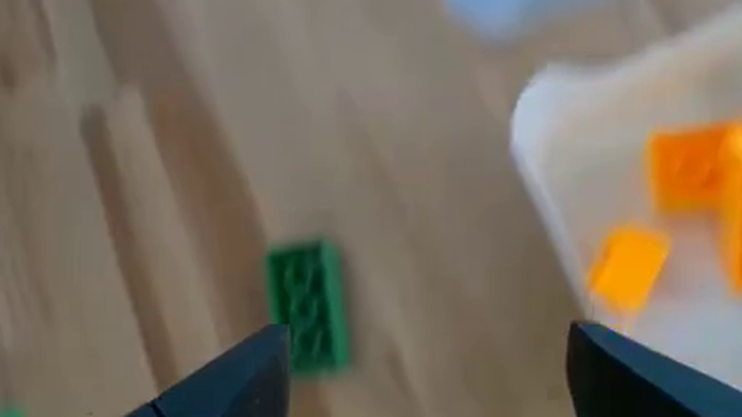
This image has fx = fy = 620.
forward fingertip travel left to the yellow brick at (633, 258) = 13 cm
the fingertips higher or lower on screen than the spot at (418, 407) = Higher
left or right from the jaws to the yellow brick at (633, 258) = Right
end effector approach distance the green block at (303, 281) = 18 cm
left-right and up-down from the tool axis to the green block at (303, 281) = Left 5 cm; down 7 cm
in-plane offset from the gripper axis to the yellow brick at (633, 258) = Right 9 cm; down 4 cm
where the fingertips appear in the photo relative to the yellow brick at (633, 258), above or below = Below
